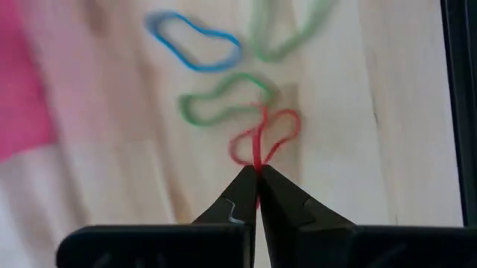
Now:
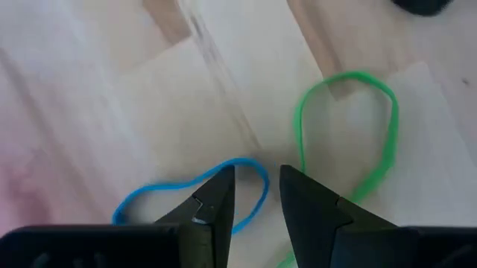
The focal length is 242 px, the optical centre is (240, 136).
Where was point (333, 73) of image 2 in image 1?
out of view
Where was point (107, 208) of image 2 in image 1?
[138, 26]
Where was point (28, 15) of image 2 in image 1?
out of view
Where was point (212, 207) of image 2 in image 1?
on the gripper
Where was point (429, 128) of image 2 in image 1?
[338, 19]
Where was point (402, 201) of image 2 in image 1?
[310, 62]
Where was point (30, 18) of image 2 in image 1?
out of view
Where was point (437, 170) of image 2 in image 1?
[336, 47]
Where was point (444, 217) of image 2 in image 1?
[333, 79]
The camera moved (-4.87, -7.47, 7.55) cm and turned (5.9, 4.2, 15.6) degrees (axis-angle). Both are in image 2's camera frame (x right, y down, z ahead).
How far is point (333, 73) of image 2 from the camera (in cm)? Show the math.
In image 1: out of view, so can't triangulate
Depth by eye ≈ 10.5 cm
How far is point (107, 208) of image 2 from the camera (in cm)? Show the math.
In image 1: (138, 26)
Lens distortion: small
Corrected for the turn = (138, 26) rotated by (-5.9, -4.2, -15.6) degrees = (98, 84)
Disparity in y = 84 − 208 = -124 px
Pixels from centre = 84 − 136 = -52 px
Depth = (focal length × move down − pixels from centre × move ahead) ÷ disparity = (242 × (-7.47) − (-52) × 7.55) ÷ (-124) = (-1807.74 − (-392.6)) ÷ (-124) = -1415.14 ÷ (-124) = 11.4 cm
